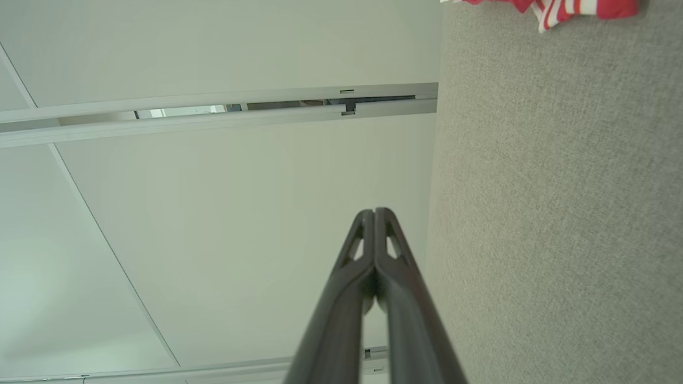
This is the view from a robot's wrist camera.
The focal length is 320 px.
How long would a straight line from the surface at (110,166) to the surface at (196,129) be? Answer in millimeters. Return JSON.
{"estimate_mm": 276}
Tell which is farther away: the surface at (151,6) or the surface at (110,166). Return JSON.
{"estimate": "surface at (110,166)"}
Who's farther from the camera here, the surface at (456,294) or the surface at (558,42)? Return JSON.
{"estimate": "surface at (456,294)"}
the depth at the surface at (196,129)? Answer in millimeters. Return JSON.
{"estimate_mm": 844}
how far away is the surface at (31,26) from the camera in this shot
Answer in millimeters. Return JSON.
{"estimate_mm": 724}
Depth reading at the surface at (641,360)? Answer in millimeters. Return JSON.
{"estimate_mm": 142}
